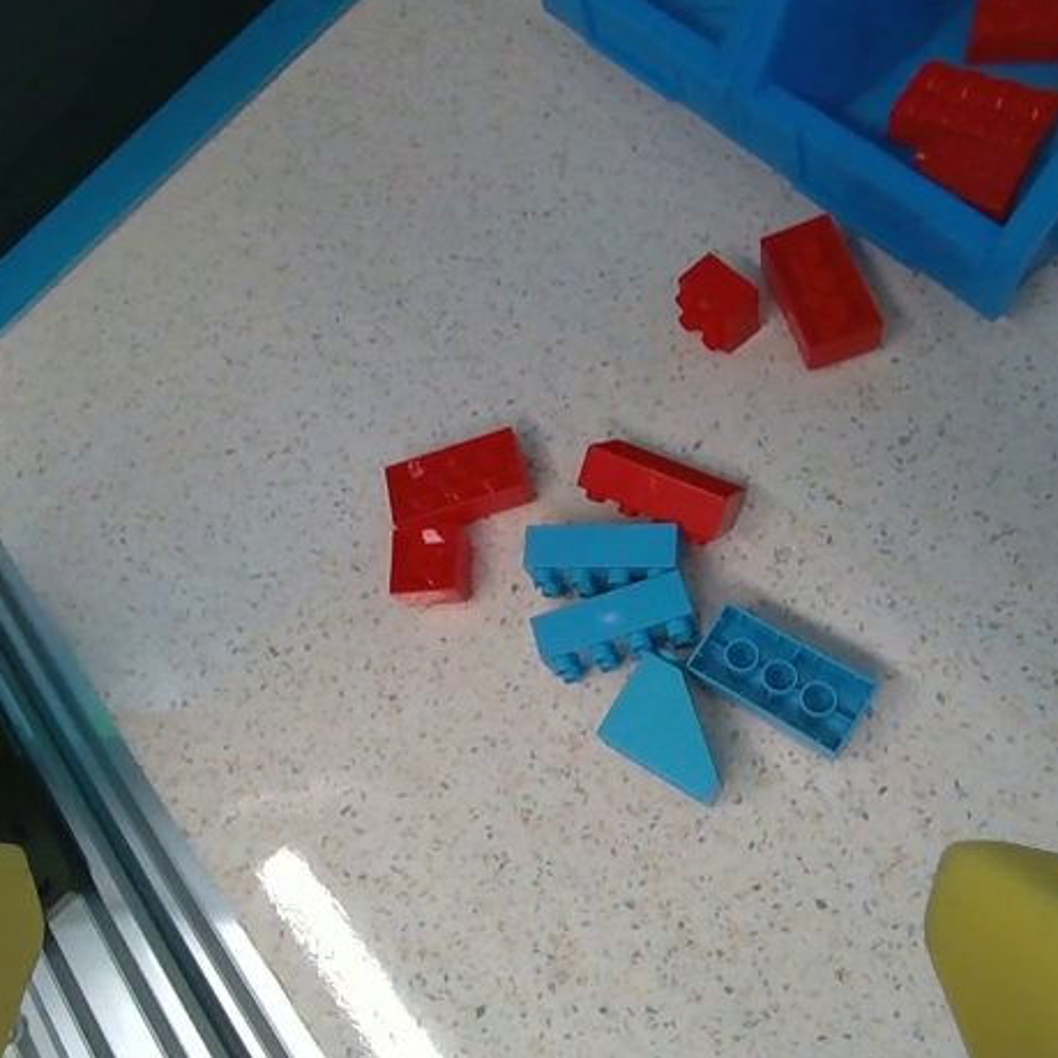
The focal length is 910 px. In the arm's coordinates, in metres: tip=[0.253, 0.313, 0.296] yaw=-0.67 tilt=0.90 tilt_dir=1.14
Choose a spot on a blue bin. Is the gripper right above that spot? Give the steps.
Blue bin: pixel (798, 72)
Going straight down, the gripper lands at: (693, 921)
Gap right in the picture ≈ 0.087 m
Gap up in the picture ≈ 0.352 m
Picture right, in the arm's axes = (cos(yaw), sin(yaw)) = (cos(-0.67), sin(-0.67)) = (0.784, -0.621)
Picture up, in the arm's axes = (-sin(yaw), cos(yaw)) = (0.621, 0.784)
Move = gap right × picture right + gap up × picture up = 0.087 × (0.784, -0.621) + 0.352 × (0.621, 0.784) = (0.287, 0.222) m
New position = tip + move = (0.253, 0.313) + (0.287, 0.222) = (0.540, 0.535) m
Distance to move = √(0.287² + 0.222²) = 0.363 m
Lined up (within 0.02 m)? 0.363 ≥ 0.02, so no
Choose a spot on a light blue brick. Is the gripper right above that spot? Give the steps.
Light blue brick: pixel (584, 561)
Going straight down, the gripper lands at: (693, 921)
Gap right in the picture ≈ -0.028 m
Gap up in the picture ≈ 0.139 m
Picture right, in the arm's axes = (cos(yaw), sin(yaw)) = (cos(-0.67), sin(-0.67)) = (0.784, -0.621)
Picture up, in the arm's axes = (-sin(yaw), cos(yaw)) = (0.621, 0.784)
Move = gap right × picture right + gap up × picture up = -0.028 × (0.784, -0.621) + 0.139 × (0.621, 0.784) = (0.064, 0.126) m
New position = tip + move = (0.253, 0.313) + (0.064, 0.126) = (0.317, 0.439) m
Distance to move = √(0.064² + 0.126²) = 0.141 m
Lined up (within 0.02 m)? 0.141 ≥ 0.02, so no
